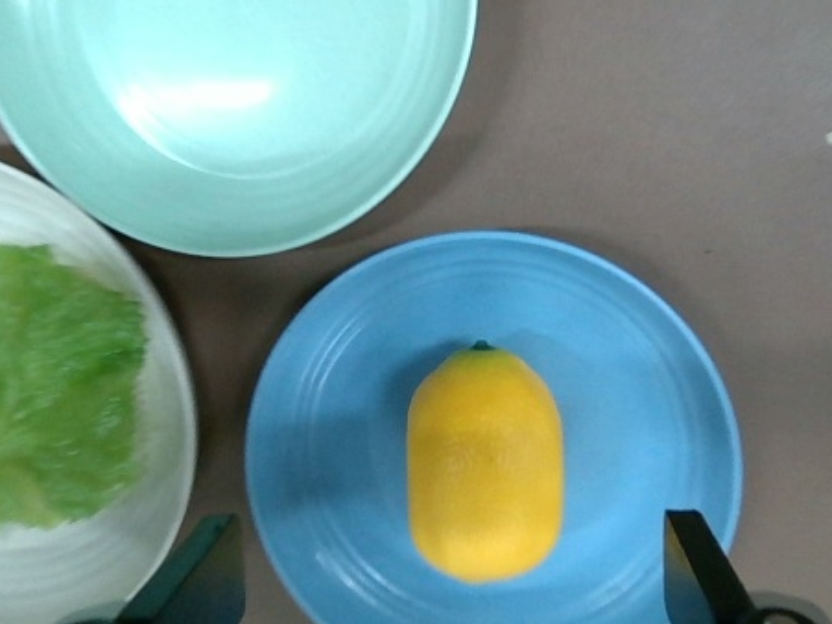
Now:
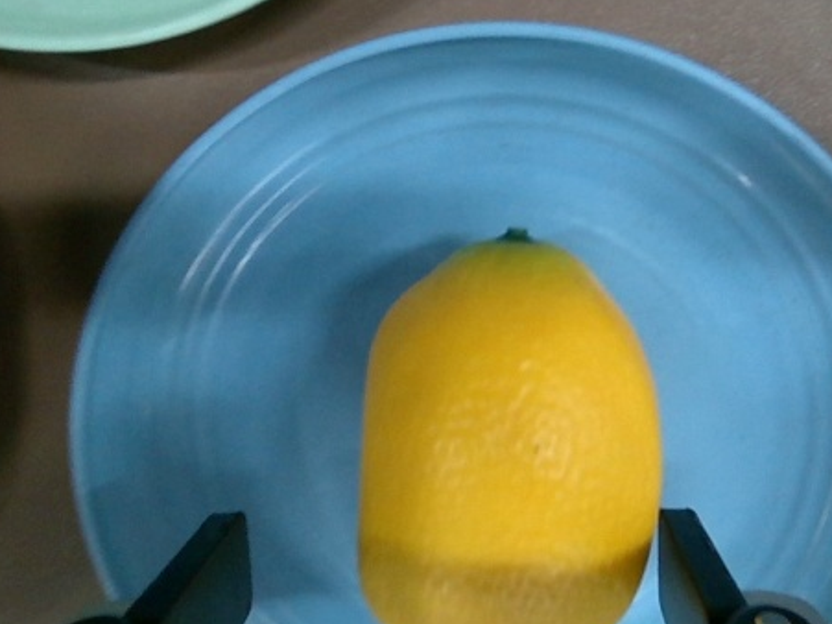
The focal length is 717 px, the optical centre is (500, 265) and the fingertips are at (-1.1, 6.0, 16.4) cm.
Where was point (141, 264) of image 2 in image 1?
[278, 368]
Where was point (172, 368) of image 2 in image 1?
[296, 421]
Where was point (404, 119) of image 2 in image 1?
[422, 275]
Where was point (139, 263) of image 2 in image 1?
[277, 368]
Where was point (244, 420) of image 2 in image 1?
[337, 448]
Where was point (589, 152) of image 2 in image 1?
[528, 287]
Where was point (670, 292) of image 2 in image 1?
[581, 361]
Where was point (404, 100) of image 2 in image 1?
[421, 266]
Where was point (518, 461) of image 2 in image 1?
[483, 465]
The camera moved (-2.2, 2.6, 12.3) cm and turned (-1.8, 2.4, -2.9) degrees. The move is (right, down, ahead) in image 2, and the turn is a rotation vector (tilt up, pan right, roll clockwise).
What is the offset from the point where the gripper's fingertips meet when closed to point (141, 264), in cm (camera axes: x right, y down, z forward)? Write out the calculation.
In image 1: (278, 368)
Lens distortion: small
With the camera's turn undone = (278, 368) rotated by (1.8, -2.4, 2.9) degrees = (241, 334)
Parallax in x = 241 - 141 = 100 px
Pixels from centre = 241 - 500 = -259 px
Depth = (focal length · move right - pixels from centre · move ahead) / parallax = (717 · (-2.2) - (-259) · 12.3) / 100 = (-1577.4 - (-3185.7)) / 100 = 1608.3 / 100 = 16.1 cm
Right of the camera = (x - centre x) · depth / focal length = (141 - 500) · 16.1 / 717 = -8.1 cm
Down from the camera = (y - centre y) · depth / focal length = (264 - 265) · 16.1 / 717 = 0.0 cm
From the fingertips = (right, down, depth) - fingertips = (-8.1, 0.0, 16.1) - (-1.1, 6.0, 16.4) = (-7.0, -6.0, -0.3) cm
Would closing now pinch that exact spot? no
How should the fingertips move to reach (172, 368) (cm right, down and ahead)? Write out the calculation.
In image 1: (296, 421)
Lens distortion: small
With the camera's turn undone = (296, 421) rotated by (1.8, -2.4, 2.9) degrees = (257, 388)
Parallax in x = 257 - 172 = 85 px
Pixels from centre = 257 - 500 = -243 px
Depth = (focal length · move right - pixels from centre · move ahead) / parallax = (717 · (-2.2) - (-243) · 12.3) / 85 = (-1577.4 - (-2988.9)) / 85 = 1411.5 / 85 = 16.6 cm
Right of the camera = (x - centre x) · depth / focal length = (172 - 500) · 16.6 / 717 = -7.6 cm
Down from the camera = (y - centre y) · depth / focal length = (368 - 265) · 16.6 / 717 = 2.4 cm
From the fingertips = (right, down, depth) - fingertips = (-7.6, 2.4, 16.6) - (-1.1, 6.0, 16.4) = (-6.5, -3.6, 0.2) cm
Would closing now pinch that exact spot? no
